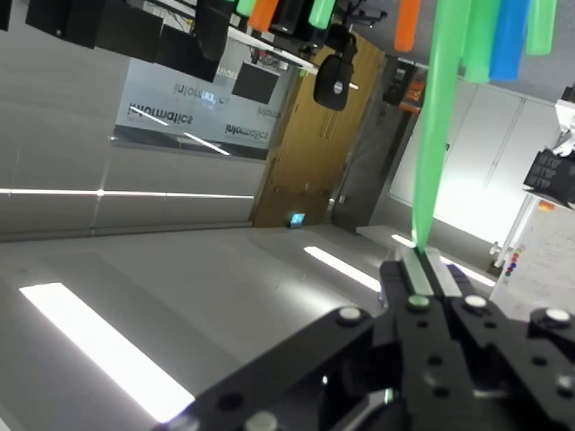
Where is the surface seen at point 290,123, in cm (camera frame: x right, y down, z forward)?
(4.8, -107.9, 568.4)

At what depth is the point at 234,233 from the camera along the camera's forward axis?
215.84 inches

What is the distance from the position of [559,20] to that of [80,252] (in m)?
3.587

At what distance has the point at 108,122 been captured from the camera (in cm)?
407.3

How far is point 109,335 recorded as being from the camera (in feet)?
7.824

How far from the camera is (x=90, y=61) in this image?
3753mm

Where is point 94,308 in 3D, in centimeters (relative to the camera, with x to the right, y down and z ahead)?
(-104.4, 50.9, 270.7)

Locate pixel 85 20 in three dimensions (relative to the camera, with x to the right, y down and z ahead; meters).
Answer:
(-1.243, -1.209, 3.109)

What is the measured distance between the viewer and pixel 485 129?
615.7 cm

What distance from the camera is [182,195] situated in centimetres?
496.1

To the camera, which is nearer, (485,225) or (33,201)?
(33,201)

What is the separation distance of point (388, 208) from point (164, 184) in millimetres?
3719

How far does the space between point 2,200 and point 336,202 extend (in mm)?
4455

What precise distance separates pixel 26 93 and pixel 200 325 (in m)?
2.024

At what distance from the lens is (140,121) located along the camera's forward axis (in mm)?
4368

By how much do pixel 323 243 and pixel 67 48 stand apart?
3.508 metres

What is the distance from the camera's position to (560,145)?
1.875 meters

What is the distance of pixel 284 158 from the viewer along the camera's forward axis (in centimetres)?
591.1

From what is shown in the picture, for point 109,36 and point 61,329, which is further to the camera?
point 109,36

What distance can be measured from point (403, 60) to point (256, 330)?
4.667 m

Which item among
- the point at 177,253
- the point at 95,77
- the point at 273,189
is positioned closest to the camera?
the point at 95,77

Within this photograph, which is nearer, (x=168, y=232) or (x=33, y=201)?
(x=33, y=201)

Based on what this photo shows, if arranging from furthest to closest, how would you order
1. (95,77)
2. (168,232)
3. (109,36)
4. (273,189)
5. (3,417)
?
(273,189)
(168,232)
(95,77)
(109,36)
(3,417)
